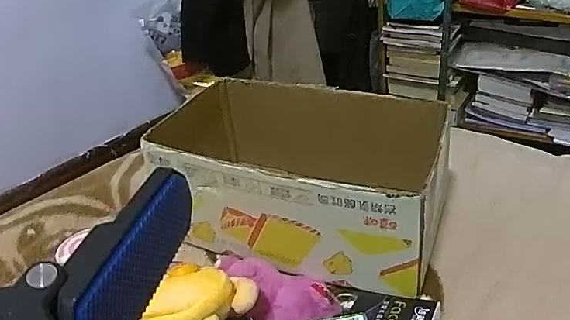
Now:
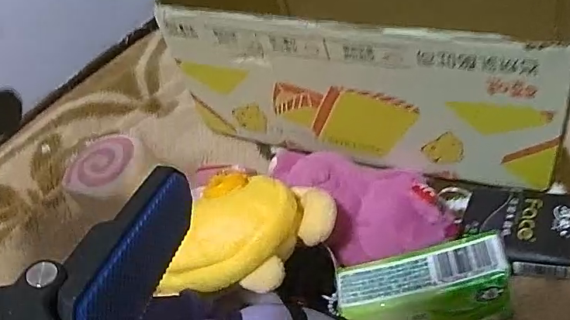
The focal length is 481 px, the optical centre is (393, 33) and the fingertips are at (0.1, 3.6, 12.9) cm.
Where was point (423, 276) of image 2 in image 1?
out of view
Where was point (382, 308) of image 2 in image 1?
out of view
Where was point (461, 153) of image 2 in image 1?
[350, 267]
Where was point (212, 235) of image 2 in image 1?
[172, 297]
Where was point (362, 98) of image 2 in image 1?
[282, 223]
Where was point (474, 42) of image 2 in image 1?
[353, 190]
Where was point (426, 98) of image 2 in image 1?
[325, 226]
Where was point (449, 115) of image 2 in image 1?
[340, 239]
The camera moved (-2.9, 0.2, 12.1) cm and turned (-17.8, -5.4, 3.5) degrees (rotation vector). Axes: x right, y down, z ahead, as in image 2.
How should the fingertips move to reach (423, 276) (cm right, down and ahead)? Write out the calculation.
In image 1: out of view, so can't triangulate
Estimated depth: about 18.6 cm
Right of the camera: about 1.3 cm
Down from the camera: about 10.4 cm
Offset = (right, down, depth) - fingertips = (1.3, 10.4, 18.6) - (0.1, 3.6, 12.9) = (1.2, 6.8, 5.7) cm
Is that point where the fingertips would close? no
